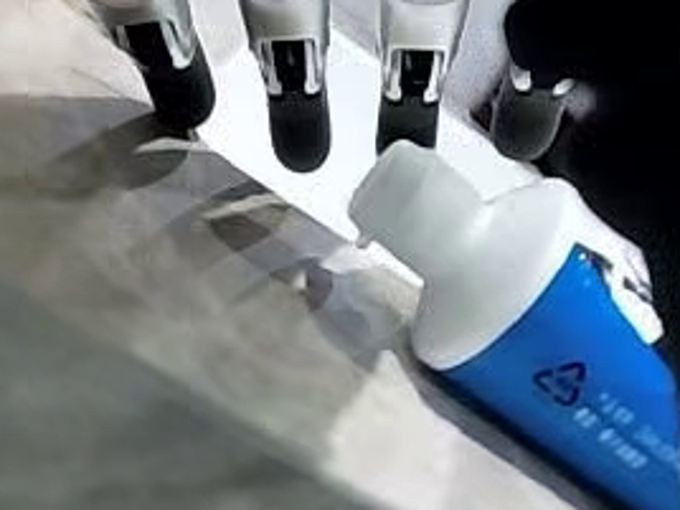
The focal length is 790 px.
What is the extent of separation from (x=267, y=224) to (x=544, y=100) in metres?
0.067

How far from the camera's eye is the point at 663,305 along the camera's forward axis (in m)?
0.072

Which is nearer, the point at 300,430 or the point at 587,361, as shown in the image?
the point at 300,430

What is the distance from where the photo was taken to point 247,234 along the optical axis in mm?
151

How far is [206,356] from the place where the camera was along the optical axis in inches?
4.28

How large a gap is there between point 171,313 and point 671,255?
0.228 feet

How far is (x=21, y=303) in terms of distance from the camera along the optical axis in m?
0.095

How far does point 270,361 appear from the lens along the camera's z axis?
11.9cm

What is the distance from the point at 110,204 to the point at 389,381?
0.182ft

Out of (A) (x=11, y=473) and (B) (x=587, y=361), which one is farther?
(B) (x=587, y=361)

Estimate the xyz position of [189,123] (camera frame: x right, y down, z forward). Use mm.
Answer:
(-32, -28, 170)

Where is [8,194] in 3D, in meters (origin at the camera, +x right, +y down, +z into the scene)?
(-0.045, -0.008, 0.109)

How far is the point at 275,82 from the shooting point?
16.1 centimetres

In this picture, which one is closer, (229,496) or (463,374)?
(229,496)

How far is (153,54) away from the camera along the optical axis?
5.68 inches

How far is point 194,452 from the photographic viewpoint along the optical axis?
0.342 feet

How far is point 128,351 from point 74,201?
3.0 centimetres

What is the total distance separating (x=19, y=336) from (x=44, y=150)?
0.039 m

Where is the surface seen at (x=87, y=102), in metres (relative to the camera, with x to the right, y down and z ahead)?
(-0.048, -0.029, 0.154)

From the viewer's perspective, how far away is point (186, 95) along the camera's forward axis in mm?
160
